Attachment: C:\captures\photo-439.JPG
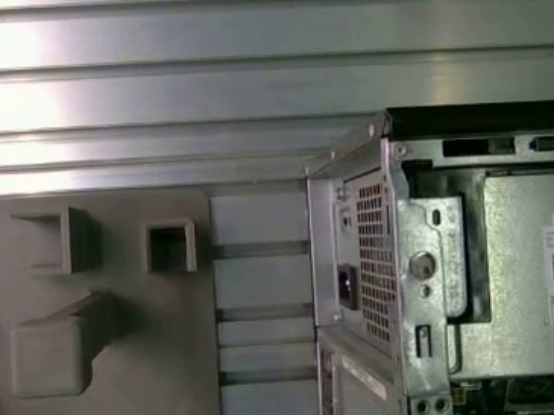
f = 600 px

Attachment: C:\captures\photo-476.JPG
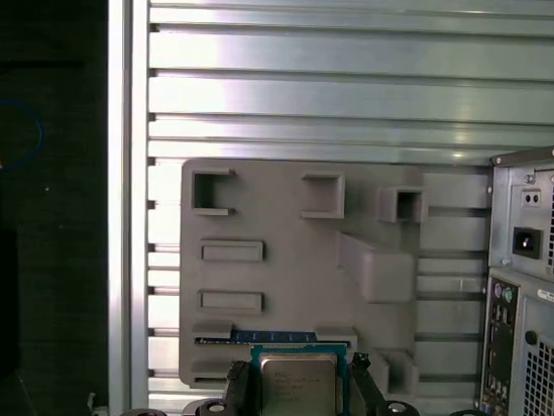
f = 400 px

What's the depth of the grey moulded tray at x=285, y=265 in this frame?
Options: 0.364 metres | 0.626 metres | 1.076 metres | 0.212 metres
0.364 metres
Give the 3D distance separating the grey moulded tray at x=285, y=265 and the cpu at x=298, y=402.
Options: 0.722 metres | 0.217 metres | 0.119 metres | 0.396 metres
0.217 metres
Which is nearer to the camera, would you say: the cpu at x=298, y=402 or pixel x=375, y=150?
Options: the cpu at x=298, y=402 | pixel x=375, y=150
the cpu at x=298, y=402
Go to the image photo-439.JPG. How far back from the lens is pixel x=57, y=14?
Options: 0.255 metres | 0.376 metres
0.376 metres
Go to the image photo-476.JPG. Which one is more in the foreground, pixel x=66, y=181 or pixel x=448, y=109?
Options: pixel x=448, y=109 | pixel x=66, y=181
pixel x=448, y=109
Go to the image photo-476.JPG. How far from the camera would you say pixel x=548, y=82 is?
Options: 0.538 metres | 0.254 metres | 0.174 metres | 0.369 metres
0.369 metres
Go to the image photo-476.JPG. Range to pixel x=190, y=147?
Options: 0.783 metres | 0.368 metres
0.368 metres
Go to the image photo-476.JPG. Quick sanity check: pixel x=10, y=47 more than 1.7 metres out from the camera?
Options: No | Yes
No
